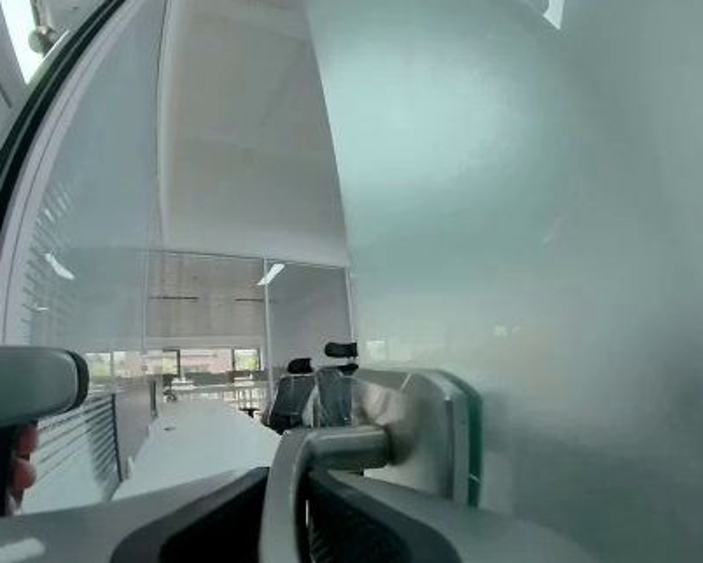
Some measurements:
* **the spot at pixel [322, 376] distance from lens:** 1.9 metres.
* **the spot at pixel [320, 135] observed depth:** 3.2 metres.
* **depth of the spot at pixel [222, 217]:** 3.3 metres.
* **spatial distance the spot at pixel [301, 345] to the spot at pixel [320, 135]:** 2.7 metres.
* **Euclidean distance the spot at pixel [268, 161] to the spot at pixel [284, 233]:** 1.0 metres.
